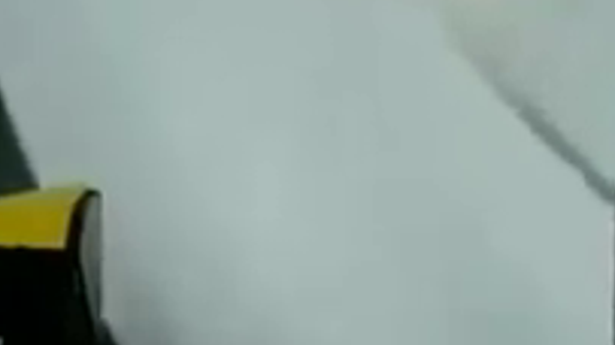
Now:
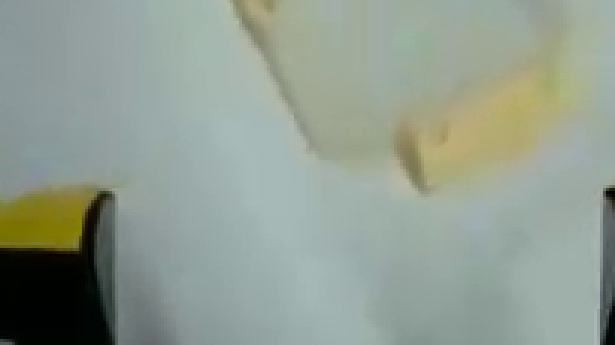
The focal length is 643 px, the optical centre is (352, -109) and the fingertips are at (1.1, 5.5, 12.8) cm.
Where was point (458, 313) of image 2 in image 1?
[538, 54]
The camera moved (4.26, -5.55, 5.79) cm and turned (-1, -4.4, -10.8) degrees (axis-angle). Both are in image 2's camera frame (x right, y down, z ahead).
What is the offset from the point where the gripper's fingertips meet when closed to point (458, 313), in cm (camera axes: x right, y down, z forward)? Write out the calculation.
Same point in image 1: (538, 54)
Lens distortion: too large to triangulate
Depth ≈ 15.8 cm
Right of the camera ≈ 3.1 cm
Down from the camera ≈ 12.5 cm
From the fingertips = (right, down, depth) − fingertips = (3.1, 12.5, 15.8) − (1.1, 5.5, 12.8) = (2.0, 7.0, 3.0) cm
Between the fingers? no
